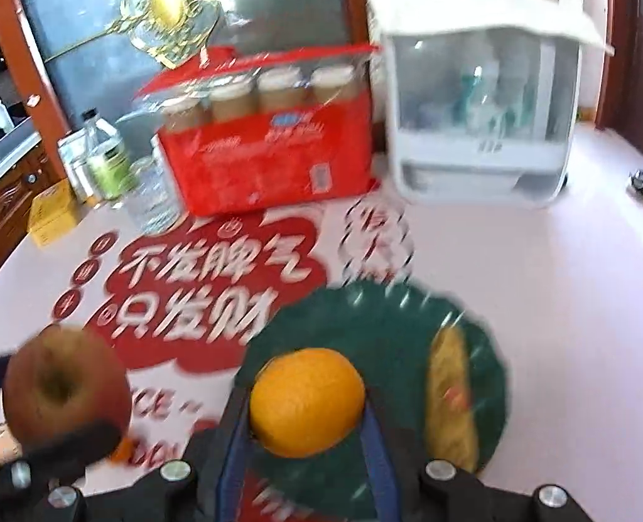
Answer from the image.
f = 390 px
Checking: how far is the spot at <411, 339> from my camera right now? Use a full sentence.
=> Relative to the camera, the spot at <411, 339> sits at a depth of 0.350 m.
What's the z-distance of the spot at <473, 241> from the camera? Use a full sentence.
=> The z-distance from the camera to the spot at <473, 241> is 0.455 m.
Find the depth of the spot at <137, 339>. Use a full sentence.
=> The z-distance from the camera to the spot at <137, 339> is 0.407 m.
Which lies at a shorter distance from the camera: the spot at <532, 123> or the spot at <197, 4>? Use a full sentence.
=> Between the spot at <532, 123> and the spot at <197, 4>, the one that comes first in depth is the spot at <532, 123>.
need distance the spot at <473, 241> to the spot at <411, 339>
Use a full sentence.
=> The real-world distance between the spot at <473, 241> and the spot at <411, 339> is approximately 0.178 m.
